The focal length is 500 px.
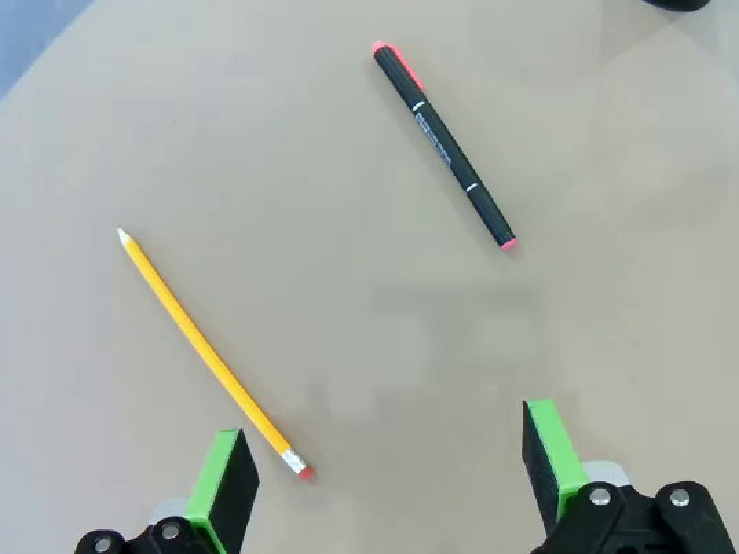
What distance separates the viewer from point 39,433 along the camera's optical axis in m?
0.284

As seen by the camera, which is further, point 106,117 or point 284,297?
point 106,117

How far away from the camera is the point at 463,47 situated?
0.262 m

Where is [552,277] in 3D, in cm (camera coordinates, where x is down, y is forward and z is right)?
(0.0, 24.0, 9.2)

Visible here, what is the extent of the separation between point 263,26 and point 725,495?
39.3cm

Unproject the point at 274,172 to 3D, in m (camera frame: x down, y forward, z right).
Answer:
(-0.059, 0.272, -0.053)

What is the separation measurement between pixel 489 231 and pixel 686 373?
130mm

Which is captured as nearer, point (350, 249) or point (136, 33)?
point (350, 249)

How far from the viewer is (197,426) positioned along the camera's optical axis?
263 millimetres

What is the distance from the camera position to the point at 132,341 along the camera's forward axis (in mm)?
277

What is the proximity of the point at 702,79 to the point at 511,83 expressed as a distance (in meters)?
0.122

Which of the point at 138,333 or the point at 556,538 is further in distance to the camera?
the point at 138,333

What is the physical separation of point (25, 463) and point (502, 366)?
33.3 centimetres

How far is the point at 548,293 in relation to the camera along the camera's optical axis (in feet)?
0.784

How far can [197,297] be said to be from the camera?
10.71 inches

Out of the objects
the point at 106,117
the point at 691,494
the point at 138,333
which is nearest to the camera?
the point at 691,494

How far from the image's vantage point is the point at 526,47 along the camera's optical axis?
25.5cm

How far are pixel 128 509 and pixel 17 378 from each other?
0.129m

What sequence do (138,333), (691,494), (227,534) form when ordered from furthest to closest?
1. (138,333)
2. (227,534)
3. (691,494)

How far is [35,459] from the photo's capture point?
283 mm

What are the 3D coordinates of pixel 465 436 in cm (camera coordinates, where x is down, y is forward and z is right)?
(8.0, 23.8, 4.8)

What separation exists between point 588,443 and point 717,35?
26.2 centimetres

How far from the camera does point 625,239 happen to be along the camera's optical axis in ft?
0.769
